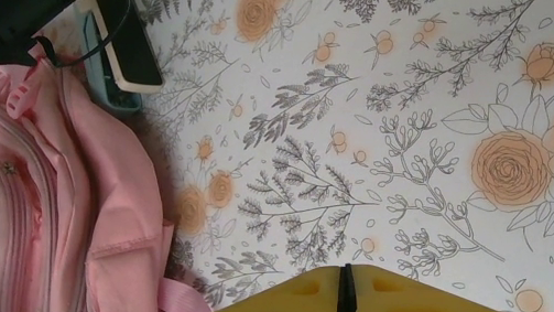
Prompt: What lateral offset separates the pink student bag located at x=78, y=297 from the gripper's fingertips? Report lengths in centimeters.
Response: left 19.2 cm

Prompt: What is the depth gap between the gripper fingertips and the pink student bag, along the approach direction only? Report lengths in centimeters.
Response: 16.0 cm

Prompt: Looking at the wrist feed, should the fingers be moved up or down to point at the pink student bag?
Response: down

